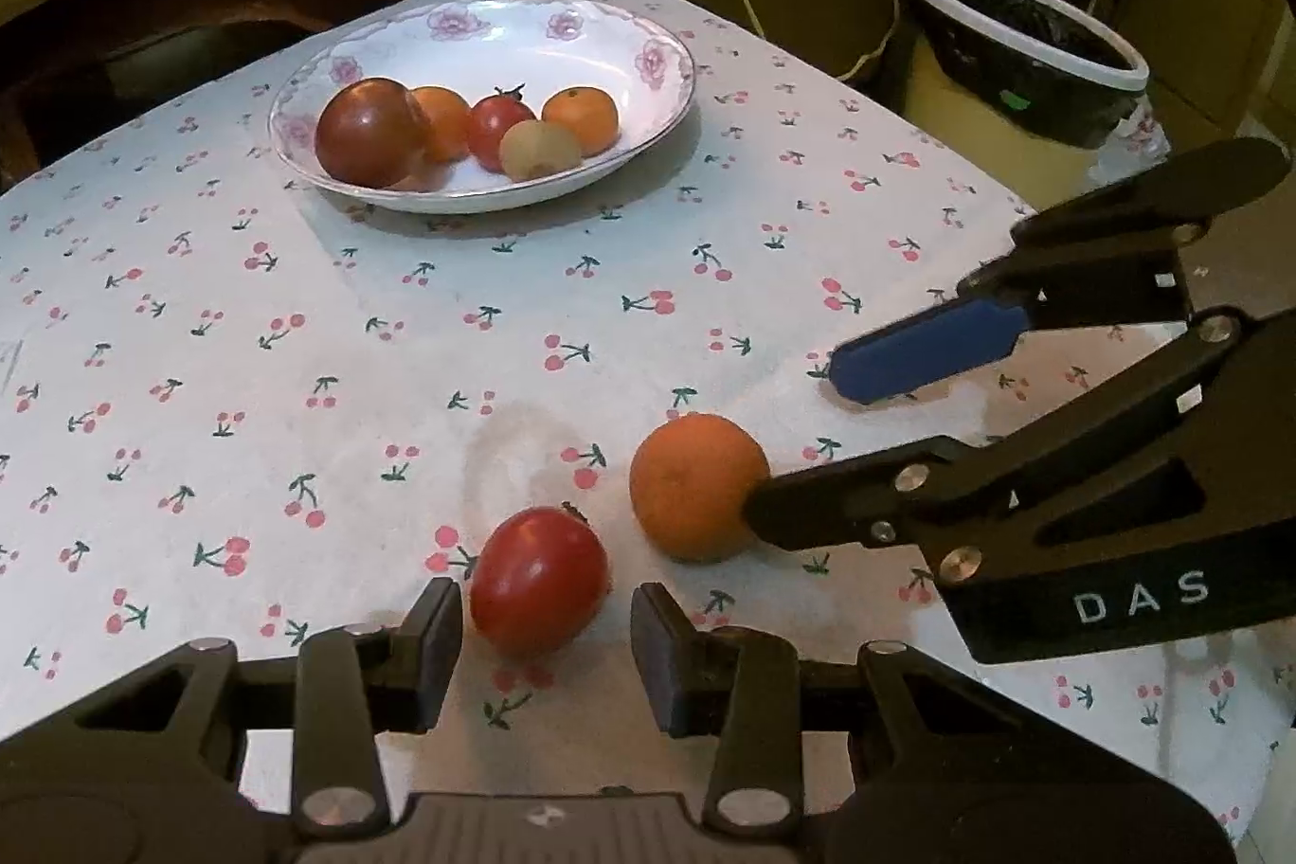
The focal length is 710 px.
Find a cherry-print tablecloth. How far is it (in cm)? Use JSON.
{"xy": [256, 392], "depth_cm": 21.5}
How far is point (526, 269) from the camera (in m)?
0.24
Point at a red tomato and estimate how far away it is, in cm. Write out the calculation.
Pixel: (537, 593)
Endpoints: (479, 633), (593, 531)
Span in the image = sqrt((593 - 479)^2 + (633 - 531)^2) = 153 px
Actual span: about 3.3 cm
Distance from the camera = focal length * actual span / span in the image = 710 * 3.3 / 153 = 15.3 cm
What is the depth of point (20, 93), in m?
0.32
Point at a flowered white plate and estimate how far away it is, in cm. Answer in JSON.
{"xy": [663, 61], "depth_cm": 27.2}
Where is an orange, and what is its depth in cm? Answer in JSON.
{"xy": [696, 487], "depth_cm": 16.0}
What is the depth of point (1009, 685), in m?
0.14
